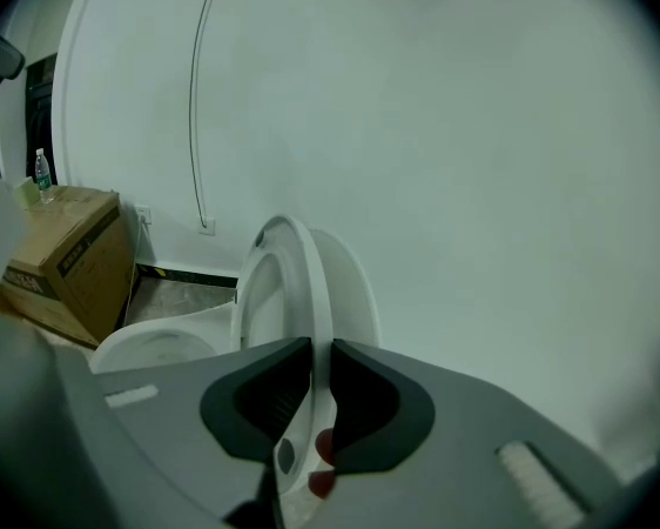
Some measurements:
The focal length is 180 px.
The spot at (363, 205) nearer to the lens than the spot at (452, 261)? No
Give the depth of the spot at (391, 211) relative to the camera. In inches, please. 18.6
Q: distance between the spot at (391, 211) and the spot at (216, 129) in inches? 26.7
